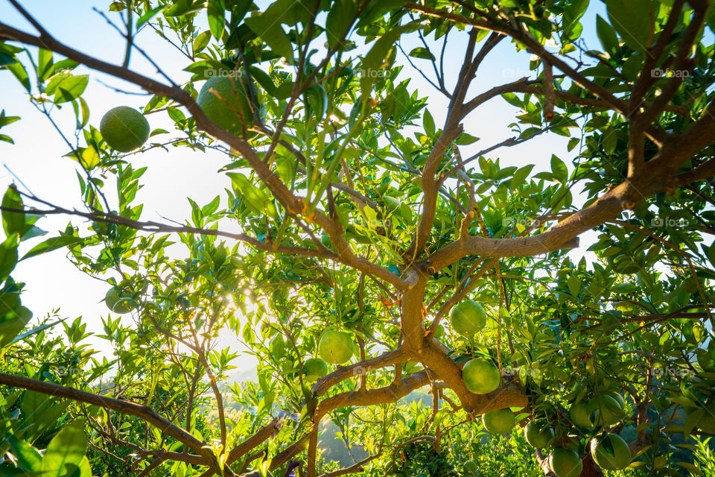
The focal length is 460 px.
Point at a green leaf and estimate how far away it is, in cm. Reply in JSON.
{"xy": [378, 57], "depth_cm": 37.3}
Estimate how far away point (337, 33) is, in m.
0.406
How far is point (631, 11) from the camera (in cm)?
44.4
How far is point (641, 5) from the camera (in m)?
0.441
